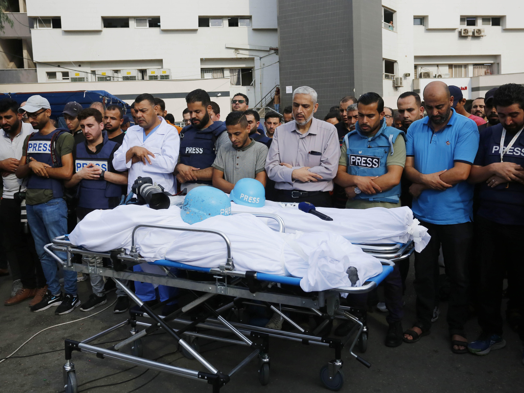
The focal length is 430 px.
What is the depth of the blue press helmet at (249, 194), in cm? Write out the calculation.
Opposite edges: (230, 193), (265, 193)
Real size parallel to the image plane: about 29.8 cm
Apparent size = 265 - 230 = 35 px
Distance = focal length * real size / apparent size = 430 * 29.8 / 35 = 366.1 cm
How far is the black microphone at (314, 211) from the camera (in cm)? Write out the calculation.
Opposite edges: (298, 204), (332, 219)
Real size parallel to the image plane: about 29.9 cm
Apparent size = sqrt((332 - 298)^2 + (219 - 204)^2) = 37 px
Distance = focal length * real size / apparent size = 430 * 29.9 / 37 = 347.5 cm
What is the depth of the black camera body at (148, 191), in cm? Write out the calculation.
Opposite edges: (132, 192), (166, 192)
Real size parallel to the image plane: about 27.9 cm
Apparent size = 166 - 132 = 34 px
Distance = focal length * real size / apparent size = 430 * 27.9 / 34 = 352.9 cm
